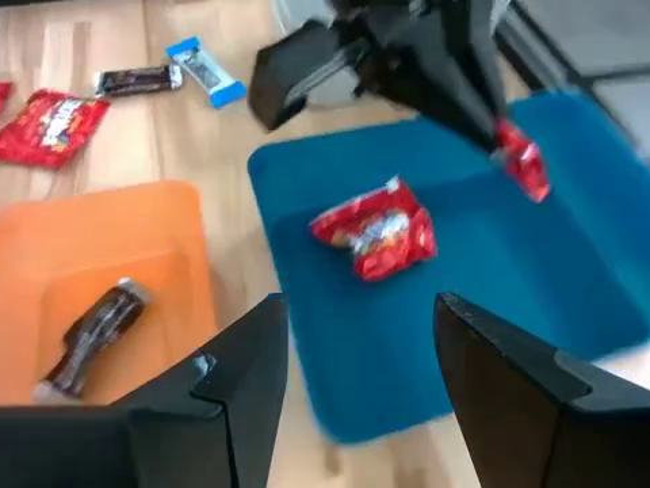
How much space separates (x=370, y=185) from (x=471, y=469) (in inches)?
7.91

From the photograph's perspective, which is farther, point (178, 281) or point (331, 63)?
point (178, 281)

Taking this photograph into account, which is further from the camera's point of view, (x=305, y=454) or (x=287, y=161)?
(x=287, y=161)

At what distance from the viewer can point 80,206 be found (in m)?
0.267

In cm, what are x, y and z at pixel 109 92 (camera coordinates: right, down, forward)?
(-19.3, -13.5, 39.5)

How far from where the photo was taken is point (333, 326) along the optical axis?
0.948 ft

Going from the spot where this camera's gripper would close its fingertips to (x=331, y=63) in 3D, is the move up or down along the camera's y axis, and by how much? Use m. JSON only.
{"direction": "up", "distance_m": 0.093}

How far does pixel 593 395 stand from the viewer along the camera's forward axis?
60mm

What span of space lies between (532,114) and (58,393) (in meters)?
0.366

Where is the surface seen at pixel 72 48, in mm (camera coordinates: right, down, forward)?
(-250, -194, 436)

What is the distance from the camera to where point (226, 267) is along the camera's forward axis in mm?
310

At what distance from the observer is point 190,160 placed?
1.187ft

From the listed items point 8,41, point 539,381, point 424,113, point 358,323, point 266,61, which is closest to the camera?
point 539,381

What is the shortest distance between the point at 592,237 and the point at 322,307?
0.212m

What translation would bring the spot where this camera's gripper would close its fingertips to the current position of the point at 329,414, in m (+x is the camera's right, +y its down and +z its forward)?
(-0.010, 0.082, 0.150)

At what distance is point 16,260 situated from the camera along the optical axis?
27.0 centimetres

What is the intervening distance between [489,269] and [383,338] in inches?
3.77

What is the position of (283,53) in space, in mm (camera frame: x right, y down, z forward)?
(-16, -75, 175)

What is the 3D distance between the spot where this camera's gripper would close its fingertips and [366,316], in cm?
18.7

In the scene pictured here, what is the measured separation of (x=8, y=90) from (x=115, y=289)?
0.843 feet

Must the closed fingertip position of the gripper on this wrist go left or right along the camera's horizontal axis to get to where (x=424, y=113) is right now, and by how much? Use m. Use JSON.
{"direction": "right", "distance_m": 0.040}

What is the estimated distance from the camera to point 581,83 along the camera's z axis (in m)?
1.742

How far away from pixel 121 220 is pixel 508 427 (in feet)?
0.879

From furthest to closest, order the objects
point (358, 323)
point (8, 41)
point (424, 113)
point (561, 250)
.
point (8, 41) → point (561, 250) → point (358, 323) → point (424, 113)

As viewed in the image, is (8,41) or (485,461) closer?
(485,461)

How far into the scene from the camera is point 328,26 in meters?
0.181

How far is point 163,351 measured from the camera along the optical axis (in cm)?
27.6
